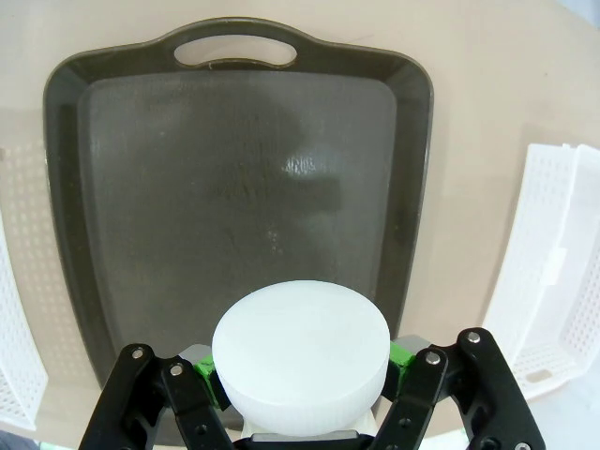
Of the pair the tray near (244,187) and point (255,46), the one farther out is the tray near (244,187).
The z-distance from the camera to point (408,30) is 232 millimetres.
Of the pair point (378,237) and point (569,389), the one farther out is point (569,389).
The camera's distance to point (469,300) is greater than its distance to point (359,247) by 49 millimetres.
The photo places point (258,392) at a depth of 88 millimetres.
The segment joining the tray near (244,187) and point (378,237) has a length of 121 millimetres.
